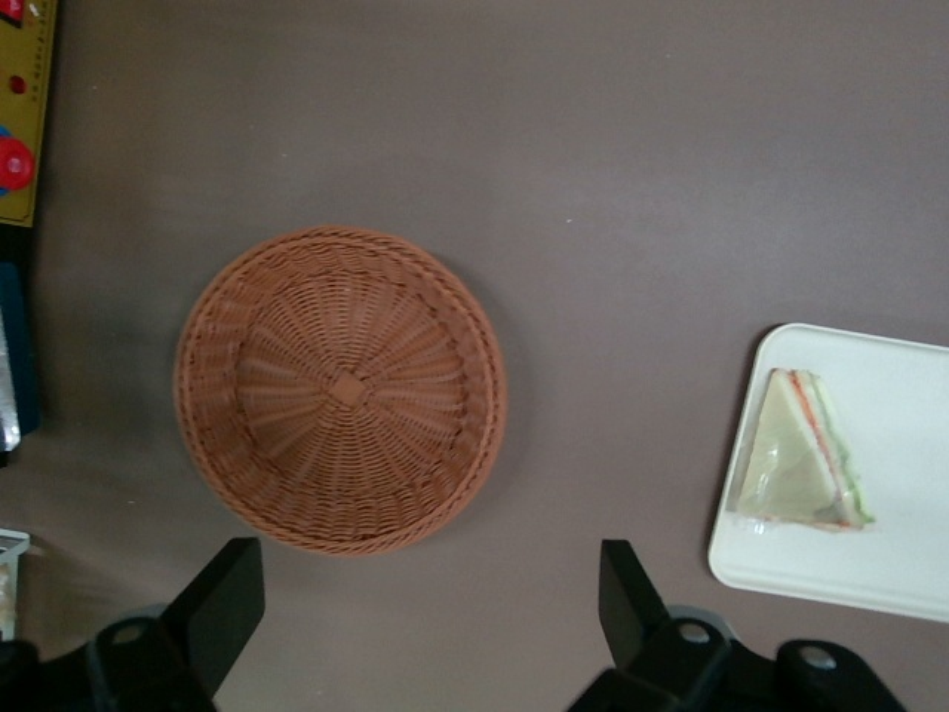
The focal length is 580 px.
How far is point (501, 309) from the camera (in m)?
0.538
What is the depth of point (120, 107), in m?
0.523
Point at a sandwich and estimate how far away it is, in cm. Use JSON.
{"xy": [799, 470], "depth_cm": 54.6}
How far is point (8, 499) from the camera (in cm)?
58.1
